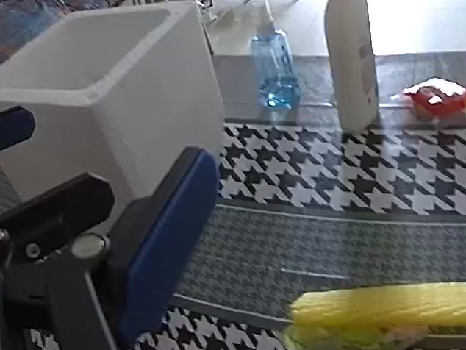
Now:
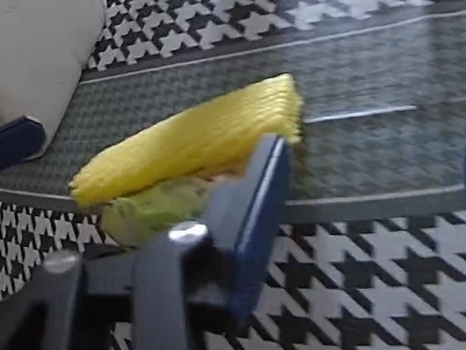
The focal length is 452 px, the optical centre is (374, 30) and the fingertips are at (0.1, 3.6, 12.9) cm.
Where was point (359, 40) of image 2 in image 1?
[464, 231]
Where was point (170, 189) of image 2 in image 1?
[359, 327]
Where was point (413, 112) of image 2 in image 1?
out of view
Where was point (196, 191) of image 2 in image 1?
[380, 329]
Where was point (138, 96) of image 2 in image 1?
[275, 234]
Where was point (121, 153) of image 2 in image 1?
[328, 300]
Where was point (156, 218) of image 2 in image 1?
[350, 342]
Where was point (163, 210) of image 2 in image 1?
[357, 338]
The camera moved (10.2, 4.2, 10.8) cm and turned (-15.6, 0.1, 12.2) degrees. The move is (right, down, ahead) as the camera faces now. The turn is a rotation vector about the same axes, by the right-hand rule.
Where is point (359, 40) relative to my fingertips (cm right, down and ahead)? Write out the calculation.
Match in image 1: (464, 231)
Lens distortion: too large to triangulate
Estimated depth ≈ 25.2 cm
Right of the camera = (x − centre x) × depth ÷ focal length = (359 − 374) × 25.2 ÷ 452 = -0.8 cm
Down from the camera = (y − centre y) × depth ÷ focal length = (40 − 30) × 25.2 ÷ 452 = 0.6 cm
Offset = (right, down, depth) − fingertips = (-0.8, 0.6, 25.2) − (0.1, 3.6, 12.9) = (-0.9, -3.0, 12.3) cm
Between the fingers? no
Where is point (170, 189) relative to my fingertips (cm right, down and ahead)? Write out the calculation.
Match in image 1: (359, 327)
Lens distortion: too large to triangulate
Estimated depth ≈ 15.8 cm
Right of the camera ≈ -8.1 cm
Down from the camera ≈ 6.3 cm
Offset = (right, down, depth) − fingertips = (-8.1, 6.3, 15.8) − (0.1, 3.6, 12.9) = (-8.2, 2.7, 2.9) cm
Between the fingers? no
